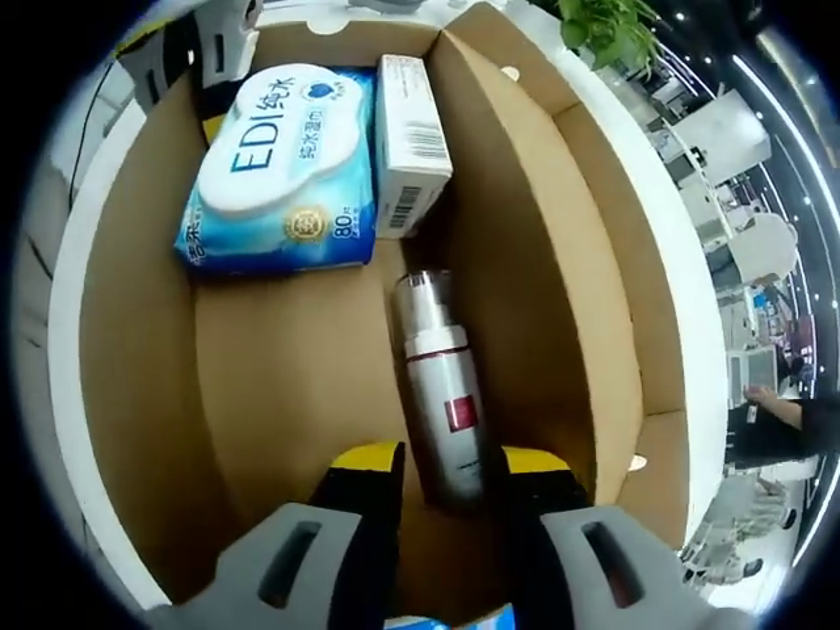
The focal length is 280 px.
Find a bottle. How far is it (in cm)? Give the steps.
Position in the image: (439, 357)
Opposite edges: (413, 394), (477, 383)
Apparent span = √((477 - 413)² + (394 - 383)²) = 65 px
Physical span ≈ 3.1 cm
Distance from the camera = focal length · physical span / apparent span = 280 · 3.1 / 65 = 13.4 cm
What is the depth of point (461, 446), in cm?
11.8
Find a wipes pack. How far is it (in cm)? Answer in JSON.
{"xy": [281, 197], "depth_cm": 8.3}
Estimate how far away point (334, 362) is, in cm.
13.2
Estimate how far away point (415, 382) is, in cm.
12.8
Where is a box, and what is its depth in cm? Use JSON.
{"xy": [226, 390], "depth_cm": 10.7}
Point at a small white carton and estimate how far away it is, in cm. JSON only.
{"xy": [412, 154], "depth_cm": 10.0}
